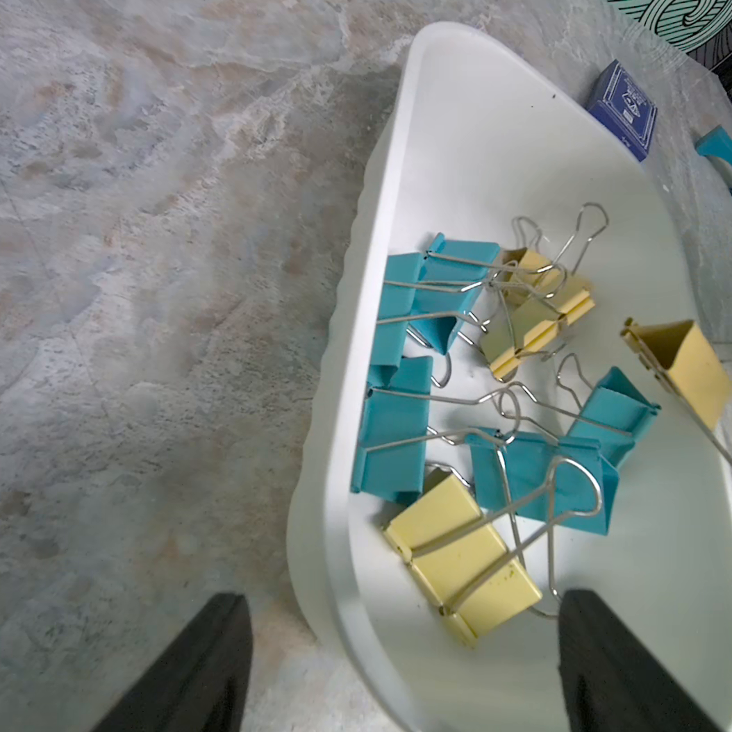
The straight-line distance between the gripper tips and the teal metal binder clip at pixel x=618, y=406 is 139 mm.
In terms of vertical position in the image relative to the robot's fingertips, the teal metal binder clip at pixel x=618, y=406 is further up.
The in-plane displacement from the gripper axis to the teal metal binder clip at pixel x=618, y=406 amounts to 90 mm to the right and 21 mm down.
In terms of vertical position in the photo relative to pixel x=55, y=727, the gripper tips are further up.
